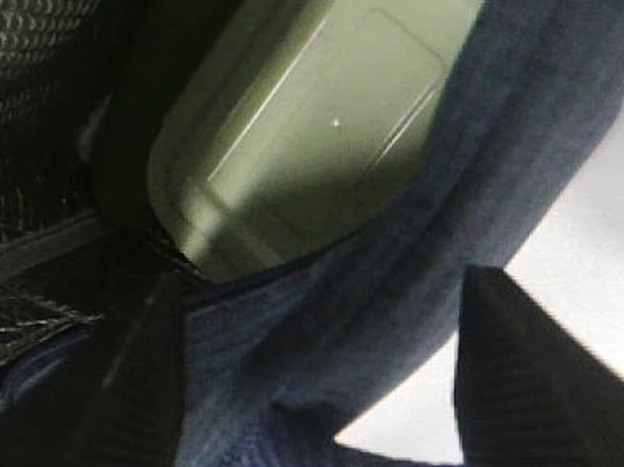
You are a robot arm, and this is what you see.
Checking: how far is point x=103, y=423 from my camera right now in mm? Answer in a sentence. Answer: The distance from the camera to point x=103, y=423 comes out to 84 millimeters.
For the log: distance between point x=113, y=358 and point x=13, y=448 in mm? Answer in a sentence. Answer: A straight line from point x=113, y=358 to point x=13, y=448 would be 17 millimeters long.
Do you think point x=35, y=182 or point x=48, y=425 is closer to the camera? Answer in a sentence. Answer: Of point x=48, y=425 and point x=35, y=182, the one nearer the lens is point x=48, y=425.
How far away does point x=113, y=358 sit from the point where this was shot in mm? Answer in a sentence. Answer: Looking through the camera, point x=113, y=358 is about 92 millimeters away.
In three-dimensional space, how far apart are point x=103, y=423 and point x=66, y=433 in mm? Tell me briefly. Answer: Straight-line distance, point x=103, y=423 to point x=66, y=433: 5 millimeters.
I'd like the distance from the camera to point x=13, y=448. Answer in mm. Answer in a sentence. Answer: The picture puts point x=13, y=448 at a depth of 77 millimeters.
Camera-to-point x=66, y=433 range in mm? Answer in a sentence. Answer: From where the picture was taken, point x=66, y=433 is about 79 millimeters away.
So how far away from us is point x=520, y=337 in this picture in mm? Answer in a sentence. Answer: Point x=520, y=337 has a depth from the camera of 97 millimeters.
